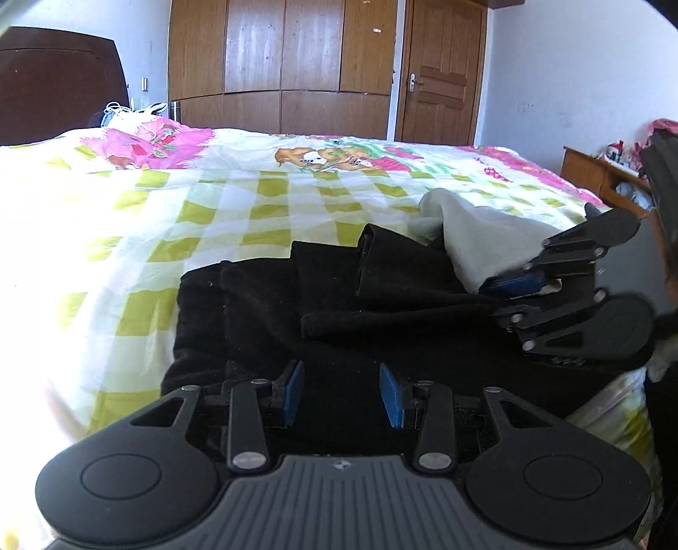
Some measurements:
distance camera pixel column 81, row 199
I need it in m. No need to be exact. Approximately 0.34 m.
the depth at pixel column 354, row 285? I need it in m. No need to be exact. Approximately 0.24 m.
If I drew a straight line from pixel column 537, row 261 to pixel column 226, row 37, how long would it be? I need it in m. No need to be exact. Approximately 2.47 m.
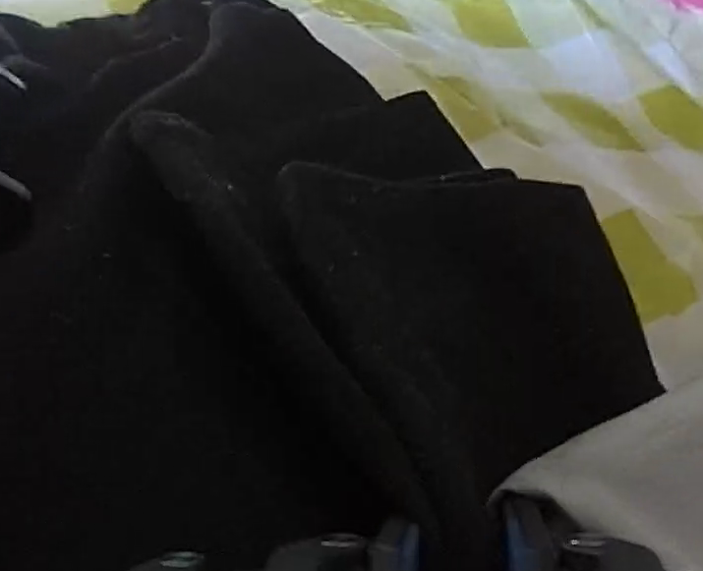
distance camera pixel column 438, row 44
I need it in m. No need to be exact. Approximately 0.39 m.
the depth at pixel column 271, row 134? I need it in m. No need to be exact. Approximately 0.22 m.
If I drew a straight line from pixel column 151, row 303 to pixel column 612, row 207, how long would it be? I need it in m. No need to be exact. Approximately 0.22 m.
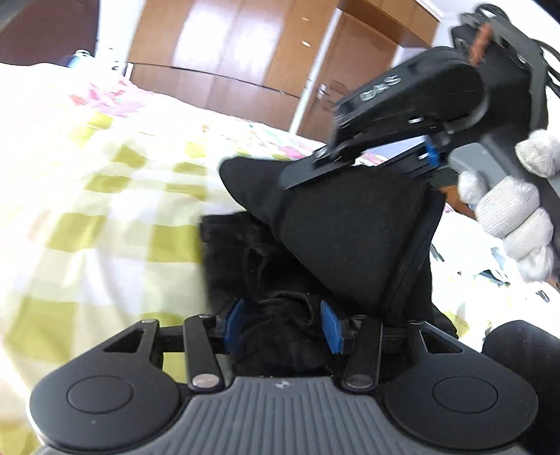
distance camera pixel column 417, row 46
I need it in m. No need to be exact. Approximately 2.27 m.
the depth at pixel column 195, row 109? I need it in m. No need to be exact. Approximately 1.04 m.
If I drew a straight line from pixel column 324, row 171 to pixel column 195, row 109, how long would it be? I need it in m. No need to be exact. Approximately 1.12 m.
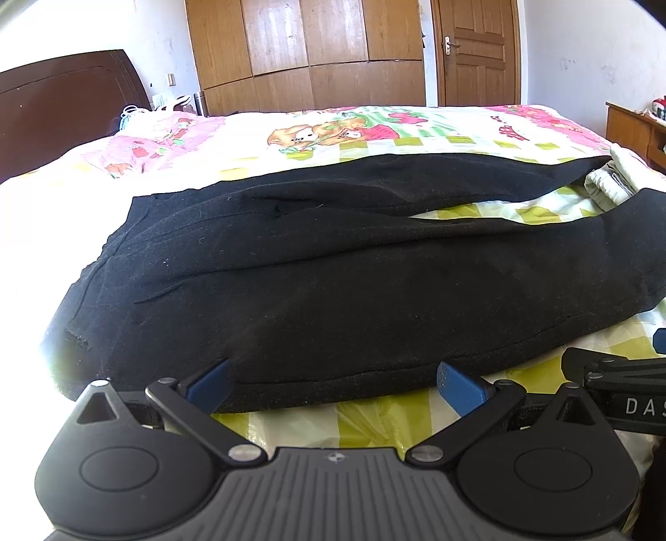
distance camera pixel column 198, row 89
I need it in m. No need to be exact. Approximately 1.87 m.
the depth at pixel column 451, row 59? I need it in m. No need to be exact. Approximately 2.12 m.
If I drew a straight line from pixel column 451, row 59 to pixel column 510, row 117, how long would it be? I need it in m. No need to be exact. Approximately 2.16 m.
